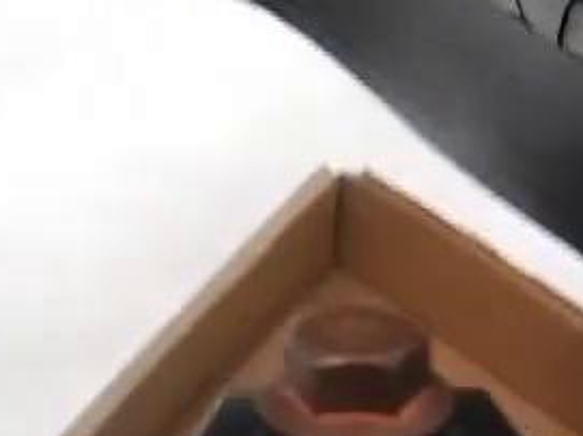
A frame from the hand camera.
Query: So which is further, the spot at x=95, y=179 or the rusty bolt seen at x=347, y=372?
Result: spot at x=95, y=179
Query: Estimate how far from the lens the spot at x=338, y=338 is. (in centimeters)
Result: 11.3
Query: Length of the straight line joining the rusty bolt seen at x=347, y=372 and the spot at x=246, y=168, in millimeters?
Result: 198
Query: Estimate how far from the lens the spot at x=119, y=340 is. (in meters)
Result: 0.274
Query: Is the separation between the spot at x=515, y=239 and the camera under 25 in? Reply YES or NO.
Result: YES
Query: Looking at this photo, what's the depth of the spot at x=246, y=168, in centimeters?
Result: 30.4
